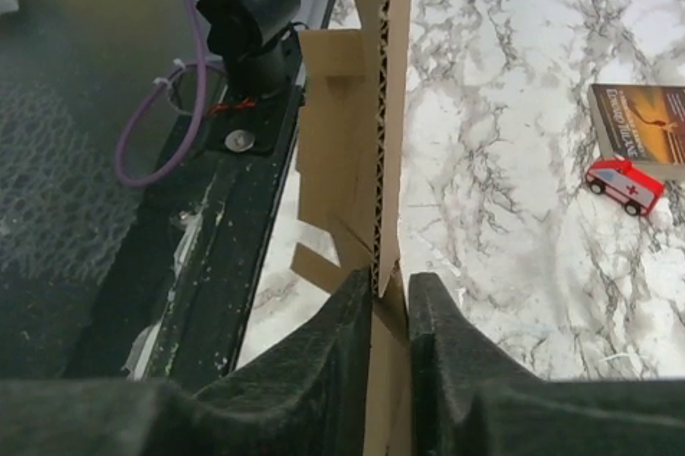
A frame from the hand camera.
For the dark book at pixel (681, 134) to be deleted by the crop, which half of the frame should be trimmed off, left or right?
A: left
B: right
B: right
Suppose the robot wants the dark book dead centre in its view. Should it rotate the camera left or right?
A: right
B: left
A: right
